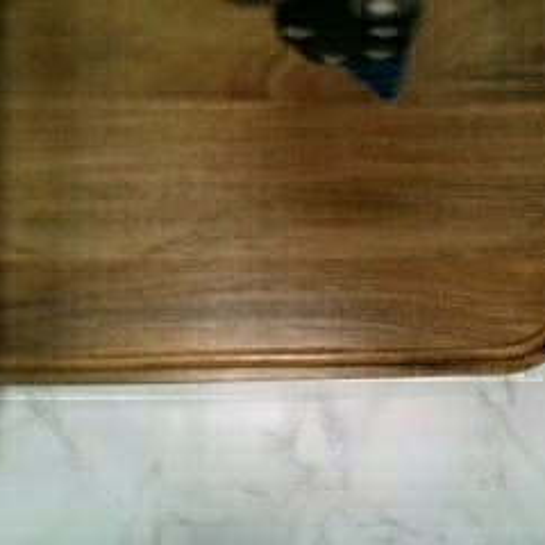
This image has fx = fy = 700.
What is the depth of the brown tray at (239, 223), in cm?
37.9
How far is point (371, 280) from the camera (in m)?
0.375
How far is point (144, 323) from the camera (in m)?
0.363
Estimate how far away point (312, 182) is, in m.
0.378
